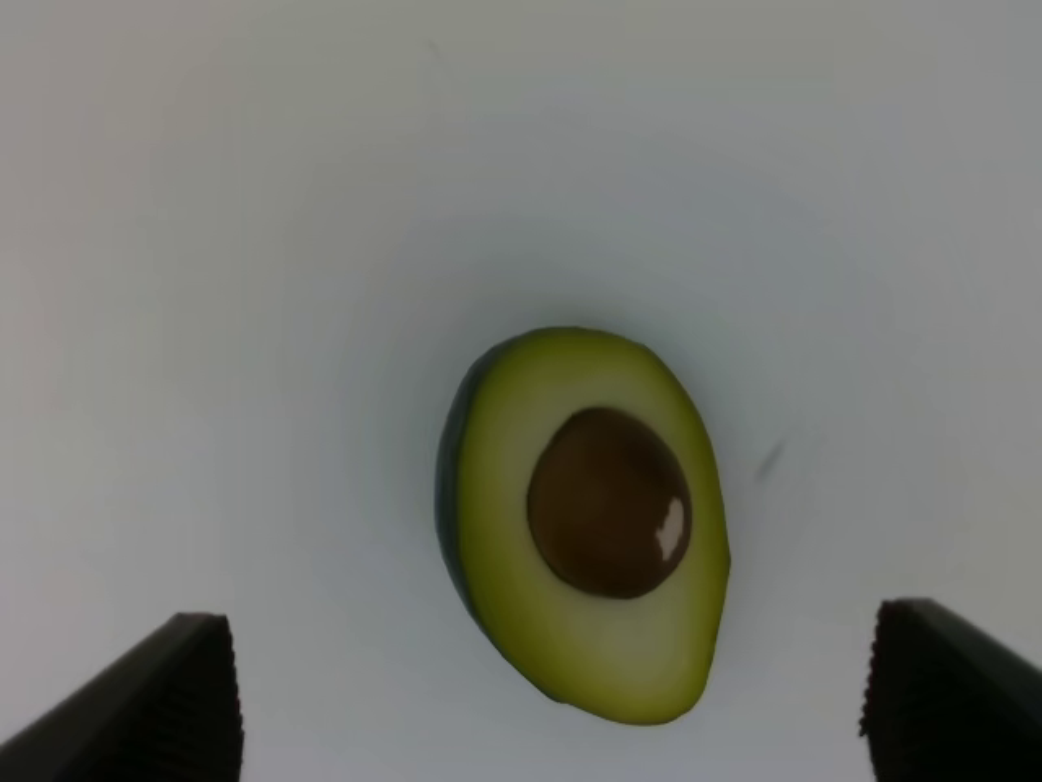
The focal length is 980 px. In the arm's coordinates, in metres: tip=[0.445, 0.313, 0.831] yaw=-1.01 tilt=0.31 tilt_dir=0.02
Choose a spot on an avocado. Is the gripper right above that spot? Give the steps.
Avocado: pixel (586, 522)
Going straight down, the gripper lands at: (487, 502)
Gap right in the picture ≈ 0.020 m
Gap up in the picture ≈ -0.004 m
Picture right, in the arm's axes = (cos(yaw), sin(yaw)) = (cos(-1.01), sin(-1.01)) = (0.532, -0.847)
Picture up, in the arm's axes = (-sin(yaw), cos(yaw)) = (0.847, 0.532)
Move = gap right × picture right + gap up × picture up = 0.020 × (0.532, -0.847) + (-0.004) × (0.847, 0.532) = (0.007, -0.019) m
Target = tip + move = (0.445, 0.313) + (0.007, -0.019) = (0.452, 0.294) m
Distance to move = √(0.007² + (-0.019)²) = 0.02025 m
Lined up (within 0.02 m)? 0.02025 ≥ 0.02, so no
